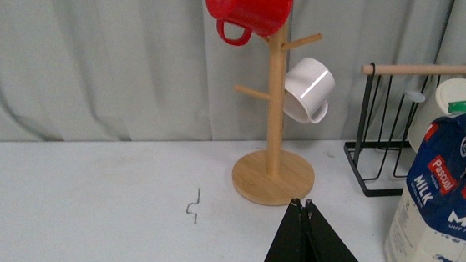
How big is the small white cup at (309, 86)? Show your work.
Real size: about 9.0 cm
Edge pixels: (308, 123), (310, 59)
Size in the image = sqrt((310 - 308)^2 + (123 - 59)^2) = 64 px
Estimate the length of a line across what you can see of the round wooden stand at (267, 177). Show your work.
Real size: about 12.3 cm
Edge pixels: (232, 177), (314, 177)
Size in the image = 314 - 232 = 82 px
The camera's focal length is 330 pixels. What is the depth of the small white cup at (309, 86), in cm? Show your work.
Distance from the camera = focal length * real size / size in the image = 330 * 9.0 / 64 = 46.4 cm
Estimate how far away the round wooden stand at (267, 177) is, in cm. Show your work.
Distance from the camera = focal length * real size / size in the image = 330 * 12.3 / 82 = 49.5 cm
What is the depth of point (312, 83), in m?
0.451
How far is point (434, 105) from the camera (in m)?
0.413
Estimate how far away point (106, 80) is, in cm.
52.7
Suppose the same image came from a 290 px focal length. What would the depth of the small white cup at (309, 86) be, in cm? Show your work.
Distance from the camera = focal length * real size / size in the image = 290 * 9.0 / 64 = 40.8 cm
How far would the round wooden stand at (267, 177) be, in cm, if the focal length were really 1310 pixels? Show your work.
Distance from the camera = focal length * real size / size in the image = 1310 * 12.3 / 82 = 196.5 cm
